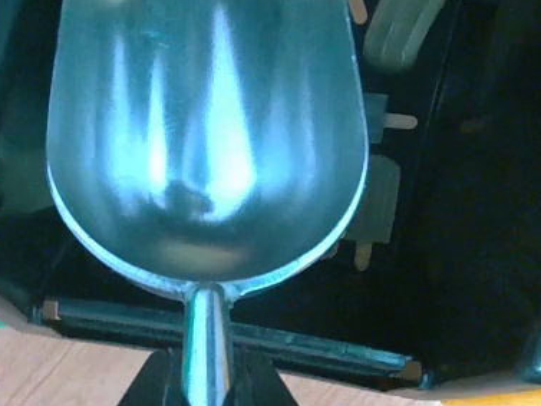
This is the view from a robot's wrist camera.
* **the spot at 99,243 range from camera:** 89mm
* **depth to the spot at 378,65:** 160mm
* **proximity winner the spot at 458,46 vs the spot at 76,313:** The spot at 76,313
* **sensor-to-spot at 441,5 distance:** 155mm
